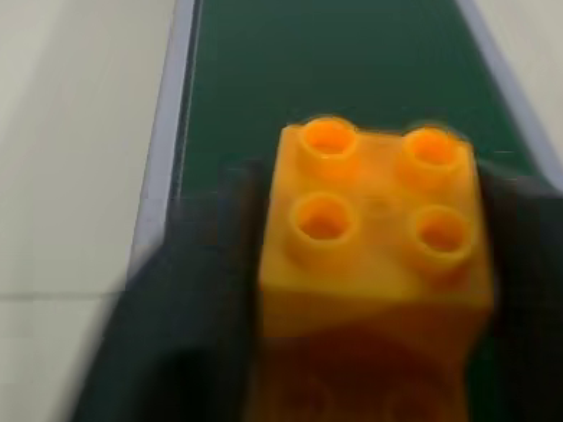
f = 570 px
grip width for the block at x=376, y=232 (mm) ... 32
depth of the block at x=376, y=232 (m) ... 0.082
